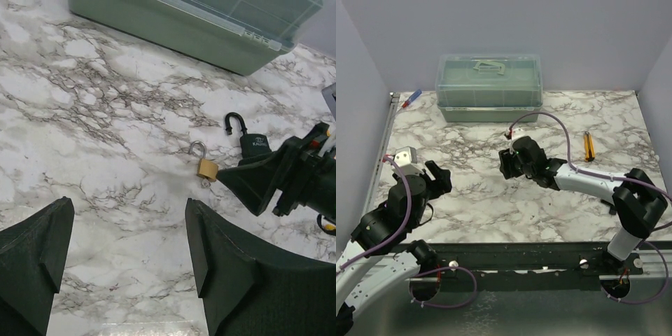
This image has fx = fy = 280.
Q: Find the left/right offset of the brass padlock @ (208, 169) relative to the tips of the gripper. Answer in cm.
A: Right 12.3 centimeters
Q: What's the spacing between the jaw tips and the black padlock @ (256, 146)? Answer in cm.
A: About 43.7 centimeters
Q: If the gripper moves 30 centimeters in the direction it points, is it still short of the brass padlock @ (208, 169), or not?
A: No
